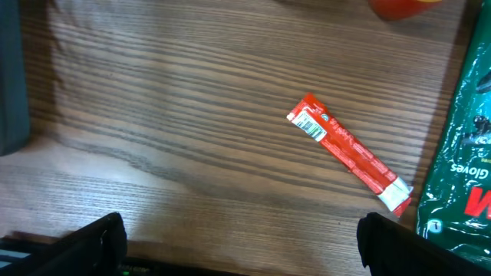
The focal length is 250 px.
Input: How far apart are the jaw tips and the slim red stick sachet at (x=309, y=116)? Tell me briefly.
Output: It measures 171 millimeters.
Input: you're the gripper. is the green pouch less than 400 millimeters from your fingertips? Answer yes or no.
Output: Yes
